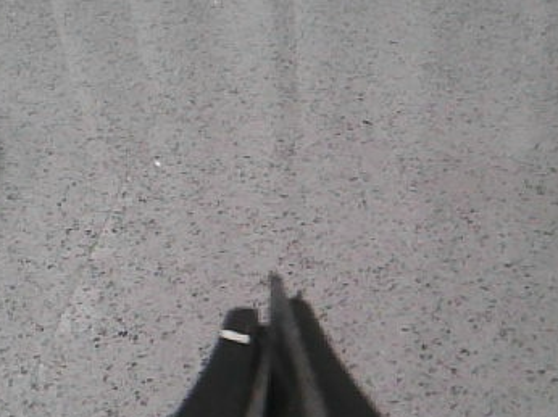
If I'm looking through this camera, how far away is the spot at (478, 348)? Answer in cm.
about 31.5 cm

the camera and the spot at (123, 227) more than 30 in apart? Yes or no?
no

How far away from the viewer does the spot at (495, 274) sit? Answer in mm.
about 344 mm

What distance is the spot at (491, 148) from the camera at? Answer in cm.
about 41.4 cm

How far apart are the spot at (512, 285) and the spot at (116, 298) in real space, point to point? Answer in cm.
about 16.7 cm

